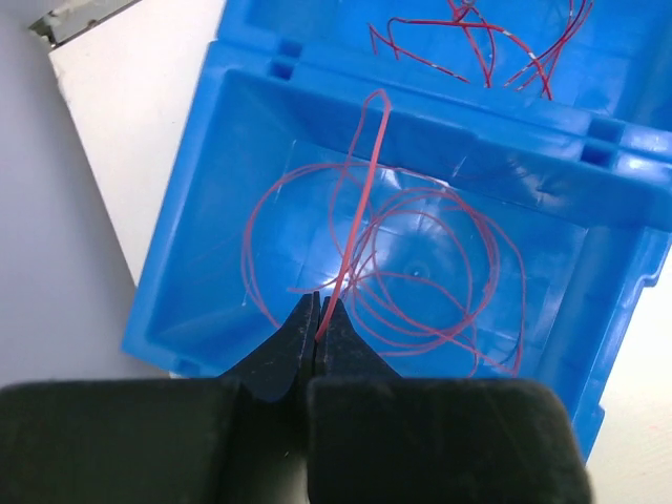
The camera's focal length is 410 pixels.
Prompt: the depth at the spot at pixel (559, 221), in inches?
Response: 10.3 inches

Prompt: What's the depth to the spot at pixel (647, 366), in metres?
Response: 0.256 metres

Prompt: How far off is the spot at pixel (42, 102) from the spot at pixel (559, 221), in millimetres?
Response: 400 millimetres

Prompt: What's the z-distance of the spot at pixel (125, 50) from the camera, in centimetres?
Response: 31.6 centimetres

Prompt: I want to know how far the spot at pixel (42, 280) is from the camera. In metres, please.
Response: 0.264 metres

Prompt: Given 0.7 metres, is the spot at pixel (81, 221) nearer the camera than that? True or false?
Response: true

